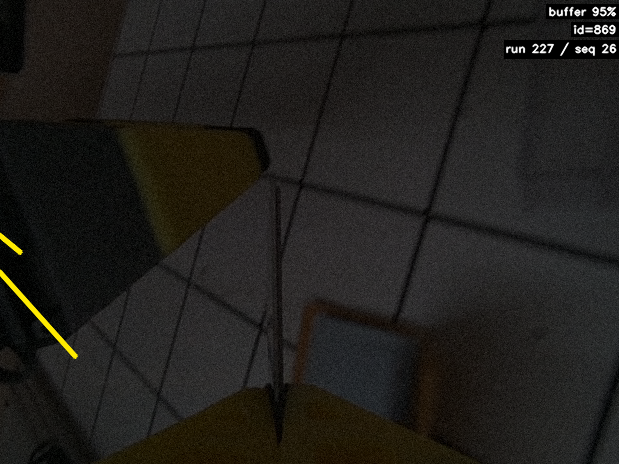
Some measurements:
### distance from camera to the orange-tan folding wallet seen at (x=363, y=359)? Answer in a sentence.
The orange-tan folding wallet seen at (x=363, y=359) has a depth from the camera of 27.1 cm.

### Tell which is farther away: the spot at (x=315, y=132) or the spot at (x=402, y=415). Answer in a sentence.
Measured from the camera, the farther of the spot at (x=315, y=132) and the spot at (x=402, y=415) is the spot at (x=315, y=132).

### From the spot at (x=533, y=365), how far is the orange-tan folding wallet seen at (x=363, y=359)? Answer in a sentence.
The spot at (x=533, y=365) and the orange-tan folding wallet seen at (x=363, y=359) sit about 8.2 cm from each other.

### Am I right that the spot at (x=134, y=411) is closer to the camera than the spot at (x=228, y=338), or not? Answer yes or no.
no

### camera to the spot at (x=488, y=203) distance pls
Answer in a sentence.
In camera coordinates, the spot at (x=488, y=203) has a depth of 24.8 cm.

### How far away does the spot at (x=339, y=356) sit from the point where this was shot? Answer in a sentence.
The depth of the spot at (x=339, y=356) is 28.4 cm.

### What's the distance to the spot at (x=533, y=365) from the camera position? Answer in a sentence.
The spot at (x=533, y=365) sits 22.3 cm from the camera.

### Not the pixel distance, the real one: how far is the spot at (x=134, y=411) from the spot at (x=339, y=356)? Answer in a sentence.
The 3D distance between the spot at (x=134, y=411) and the spot at (x=339, y=356) comes to 25.8 cm.

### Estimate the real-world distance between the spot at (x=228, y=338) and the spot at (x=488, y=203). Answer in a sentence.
The estimated distance from the spot at (x=488, y=203) to the spot at (x=228, y=338) is 20.8 cm.

